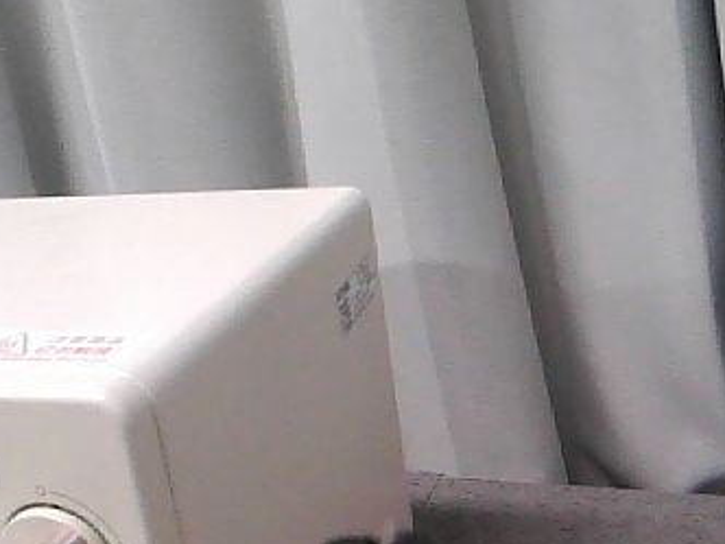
How much farther the spot at column 684, row 202 is than the oven at column 232, row 370 from the camera: 0.220 metres.
By my estimate, the spot at column 197, row 376 is 0.308 metres from the camera.
The distance from the camera to the spot at column 27, row 475 is 0.294 metres.
